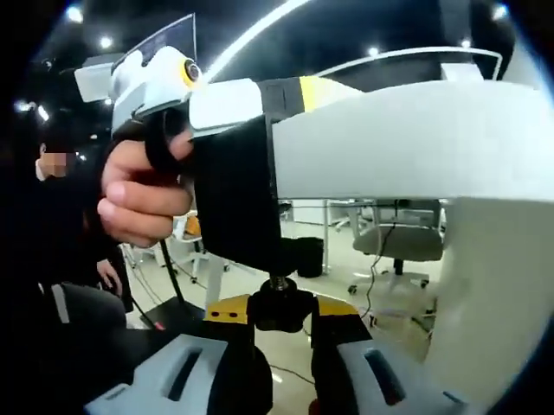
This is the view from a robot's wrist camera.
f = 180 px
Operator: How much depth separates the white desk @ (389, 147) from the black fixture @ (238, 203)?
Robot: about 32 millimetres
Operator: How much depth separates the surface at (163, 122) from the surface at (180, 193)?
Robot: about 34 millimetres
Operator: How much depth separates the surface at (142, 211) from the surface at (220, 272)?
Robot: about 571 millimetres
Operator: How much depth separates the surface at (208, 341) from the surface at (160, 222)?
Robot: about 45 millimetres
Operator: Could you estimate how far the surface at (420, 277) is from the camera?
Robot: about 930 millimetres
